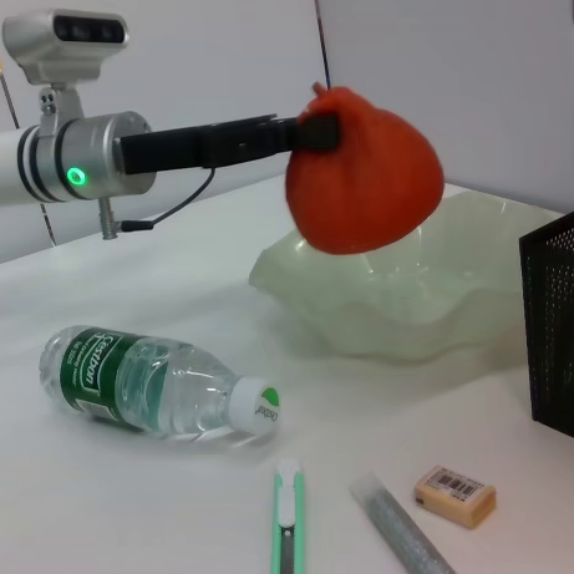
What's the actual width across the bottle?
62mm.
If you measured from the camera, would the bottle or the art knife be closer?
The art knife.
